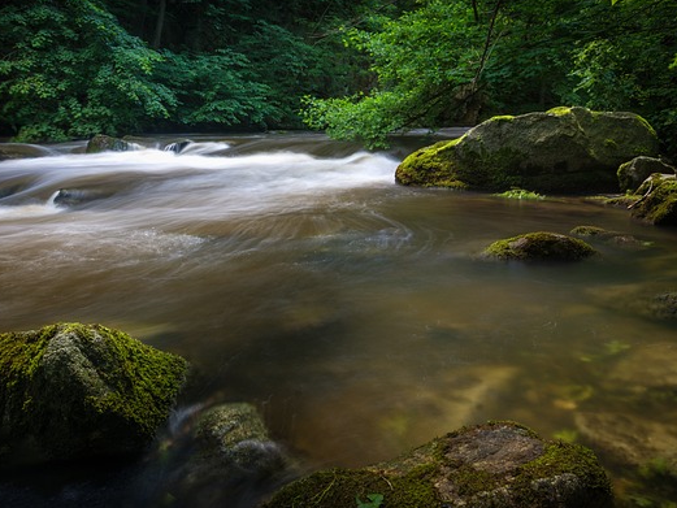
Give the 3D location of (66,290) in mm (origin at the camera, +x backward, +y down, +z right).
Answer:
(-5042, 359, -2671)

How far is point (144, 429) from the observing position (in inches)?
102

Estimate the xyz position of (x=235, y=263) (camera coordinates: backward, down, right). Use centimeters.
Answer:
(-591, 11, -119)

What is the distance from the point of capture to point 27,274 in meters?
5.58

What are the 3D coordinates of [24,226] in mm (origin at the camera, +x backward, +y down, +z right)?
(-8141, -431, -4977)

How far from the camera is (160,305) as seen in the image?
4.53 m

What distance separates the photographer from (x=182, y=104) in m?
19.9

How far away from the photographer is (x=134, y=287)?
199 inches

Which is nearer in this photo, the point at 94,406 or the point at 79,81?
the point at 94,406

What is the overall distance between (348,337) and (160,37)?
838 inches

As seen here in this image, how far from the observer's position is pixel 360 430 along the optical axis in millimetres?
2652

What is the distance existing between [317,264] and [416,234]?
196 cm

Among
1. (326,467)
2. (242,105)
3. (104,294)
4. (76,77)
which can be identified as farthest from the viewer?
(242,105)

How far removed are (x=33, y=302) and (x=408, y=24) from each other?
26.1 ft

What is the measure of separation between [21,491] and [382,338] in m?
2.28

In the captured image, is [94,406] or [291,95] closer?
[94,406]

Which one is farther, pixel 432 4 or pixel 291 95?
pixel 291 95

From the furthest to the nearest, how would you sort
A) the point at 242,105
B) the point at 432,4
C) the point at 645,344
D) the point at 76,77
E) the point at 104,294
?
1. the point at 242,105
2. the point at 76,77
3. the point at 432,4
4. the point at 104,294
5. the point at 645,344

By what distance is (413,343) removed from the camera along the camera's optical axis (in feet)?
11.7

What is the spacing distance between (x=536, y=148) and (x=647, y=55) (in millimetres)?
2463

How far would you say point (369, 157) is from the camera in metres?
14.1

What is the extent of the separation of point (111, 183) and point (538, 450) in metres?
11.0

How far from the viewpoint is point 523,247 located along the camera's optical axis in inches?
216
